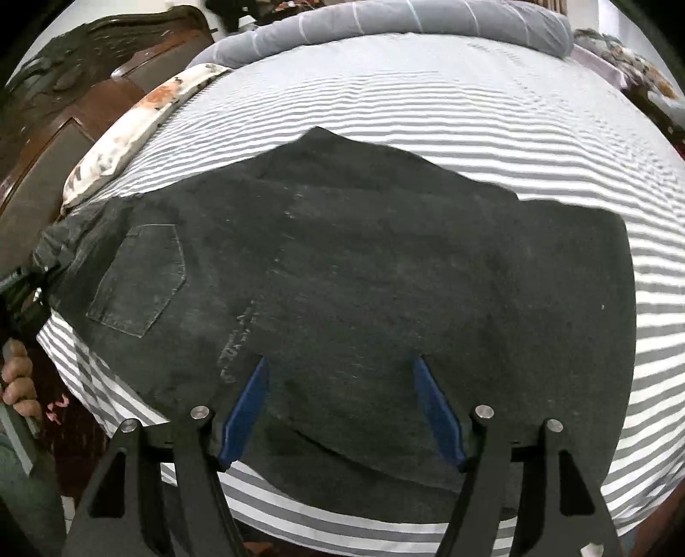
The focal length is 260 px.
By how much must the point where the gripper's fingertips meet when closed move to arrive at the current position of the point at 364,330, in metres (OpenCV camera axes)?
(0.012, -0.014, 0.013)

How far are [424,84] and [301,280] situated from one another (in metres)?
0.32

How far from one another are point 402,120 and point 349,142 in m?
0.07

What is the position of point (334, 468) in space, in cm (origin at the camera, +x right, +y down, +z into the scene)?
(-0.3, 8.9, 11.0)

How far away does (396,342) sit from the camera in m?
0.13

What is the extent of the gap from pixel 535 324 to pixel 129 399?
315 mm

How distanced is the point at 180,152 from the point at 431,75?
0.41 metres

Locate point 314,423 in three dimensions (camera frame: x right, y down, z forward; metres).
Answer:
(-0.013, 0.068, 0.122)

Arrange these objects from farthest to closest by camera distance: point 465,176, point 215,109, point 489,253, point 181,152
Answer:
point 215,109, point 181,152, point 465,176, point 489,253

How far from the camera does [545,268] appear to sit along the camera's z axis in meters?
0.13

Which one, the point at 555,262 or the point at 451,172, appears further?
the point at 451,172

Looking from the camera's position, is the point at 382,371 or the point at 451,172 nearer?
the point at 382,371

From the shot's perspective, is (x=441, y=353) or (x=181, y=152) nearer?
(x=441, y=353)

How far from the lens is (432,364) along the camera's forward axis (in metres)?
0.10

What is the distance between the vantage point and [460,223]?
0.517 ft

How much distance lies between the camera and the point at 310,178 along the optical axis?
20.3 centimetres

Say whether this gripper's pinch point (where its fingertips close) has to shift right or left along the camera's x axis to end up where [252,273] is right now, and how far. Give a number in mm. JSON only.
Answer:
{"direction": "left", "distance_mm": 61}

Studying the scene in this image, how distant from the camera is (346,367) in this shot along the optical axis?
0.13 meters

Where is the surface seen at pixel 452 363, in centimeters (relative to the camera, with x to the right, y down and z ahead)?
(5.6, 3.7, 12.1)

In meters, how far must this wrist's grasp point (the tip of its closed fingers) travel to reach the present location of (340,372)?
0.008

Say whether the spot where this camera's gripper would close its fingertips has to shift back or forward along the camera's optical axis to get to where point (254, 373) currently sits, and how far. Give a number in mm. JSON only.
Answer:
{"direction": "back", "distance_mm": 34}

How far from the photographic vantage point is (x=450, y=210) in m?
0.16

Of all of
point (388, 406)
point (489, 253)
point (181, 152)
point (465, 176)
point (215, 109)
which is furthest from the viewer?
point (215, 109)

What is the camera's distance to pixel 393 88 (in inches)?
10.48

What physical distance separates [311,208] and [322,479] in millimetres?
176

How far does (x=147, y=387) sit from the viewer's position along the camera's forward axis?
0.16m

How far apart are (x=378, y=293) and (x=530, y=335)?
0.304 feet
